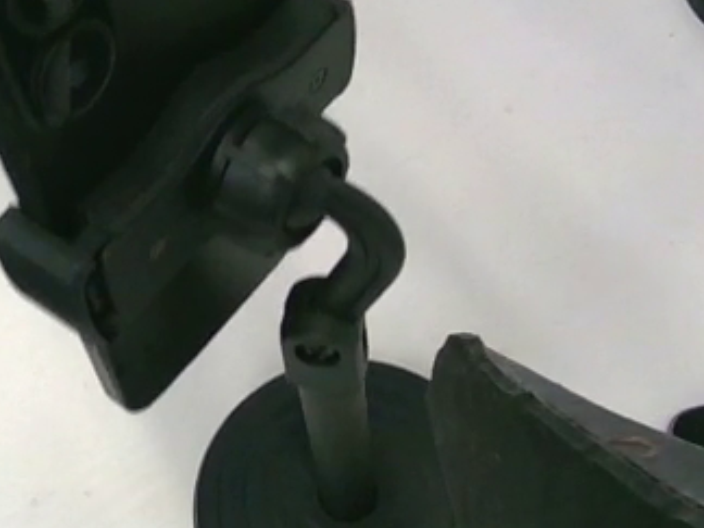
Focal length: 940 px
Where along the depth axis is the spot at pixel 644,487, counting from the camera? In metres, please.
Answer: 0.094
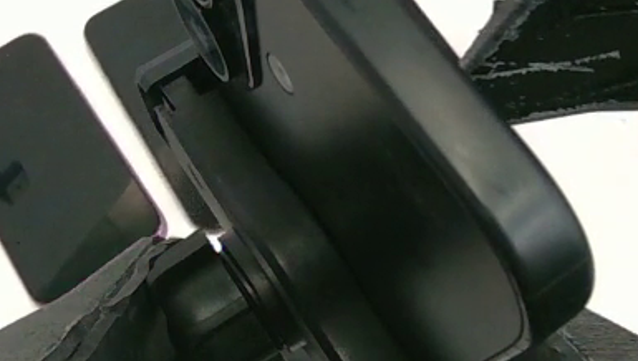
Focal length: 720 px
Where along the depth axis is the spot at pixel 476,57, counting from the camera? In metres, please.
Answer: 0.137
